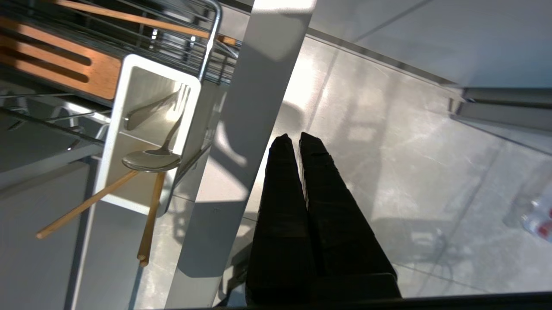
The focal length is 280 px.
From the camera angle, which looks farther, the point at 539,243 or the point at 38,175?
the point at 539,243

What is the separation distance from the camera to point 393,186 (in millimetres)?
923

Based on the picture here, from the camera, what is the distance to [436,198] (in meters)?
0.93

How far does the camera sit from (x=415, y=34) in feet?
1.71

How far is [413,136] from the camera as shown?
0.88 meters

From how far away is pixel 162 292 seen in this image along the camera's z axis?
1047 millimetres

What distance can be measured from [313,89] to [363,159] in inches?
10.80

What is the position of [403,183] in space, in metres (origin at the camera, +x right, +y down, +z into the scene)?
(0.426, 0.082, 0.919)

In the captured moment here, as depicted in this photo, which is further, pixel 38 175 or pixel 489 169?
pixel 489 169

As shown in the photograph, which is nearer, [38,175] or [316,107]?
[38,175]

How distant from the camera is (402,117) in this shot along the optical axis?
2.836 ft

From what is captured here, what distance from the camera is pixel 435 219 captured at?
94.9 cm

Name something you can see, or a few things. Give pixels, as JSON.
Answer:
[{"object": "utensil cup", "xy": [125, 129]}]

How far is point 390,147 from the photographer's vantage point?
88.9 cm

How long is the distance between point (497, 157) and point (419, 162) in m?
0.25

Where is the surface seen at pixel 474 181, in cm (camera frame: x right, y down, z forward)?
(65.8, 7.5, 91.2)

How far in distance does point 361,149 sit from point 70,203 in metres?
0.76

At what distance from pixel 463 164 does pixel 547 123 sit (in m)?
0.38
